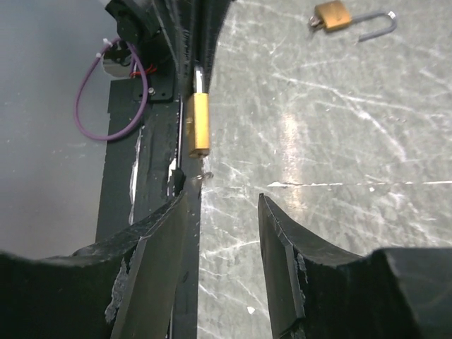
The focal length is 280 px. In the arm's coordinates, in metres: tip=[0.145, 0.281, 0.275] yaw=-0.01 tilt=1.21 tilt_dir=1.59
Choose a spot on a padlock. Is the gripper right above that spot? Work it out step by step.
Padlock: pixel (198, 131)
Spot straight below the gripper: (242, 240)
Error right in the image ≈ -0.011 m
Error up in the image ≈ 0.036 m
Image right, in the arm's axes = (cos(yaw), sin(yaw)) = (cos(-0.01), sin(-0.01)) = (1.000, -0.010)
Image up, in the arm's axes = (-sin(yaw), cos(yaw)) = (0.010, 1.000)
Move = error right × image right + error up × image up = -0.011 × (1.000, -0.010) + 0.036 × (0.010, 1.000) = (-0.011, 0.036) m
Target = tip + move = (0.145, 0.281) + (-0.011, 0.036) = (0.134, 0.317) m
Distance to move = √((-0.011)² + 0.036²) = 0.038 m
Lined up (within 0.02 m)? 0.038 ≥ 0.02, so no
